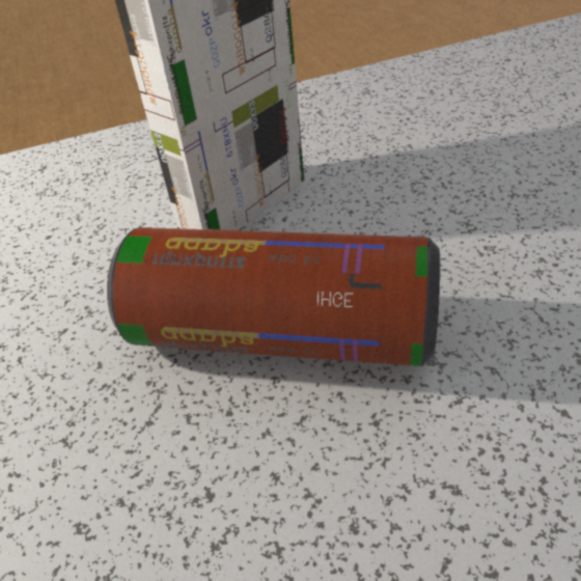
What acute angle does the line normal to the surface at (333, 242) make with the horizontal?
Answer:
79°
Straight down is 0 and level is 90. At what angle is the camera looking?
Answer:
47°
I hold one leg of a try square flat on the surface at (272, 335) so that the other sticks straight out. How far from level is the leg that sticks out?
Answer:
5°
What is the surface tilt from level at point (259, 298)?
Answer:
51°
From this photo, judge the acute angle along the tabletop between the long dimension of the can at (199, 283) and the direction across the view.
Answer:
10°
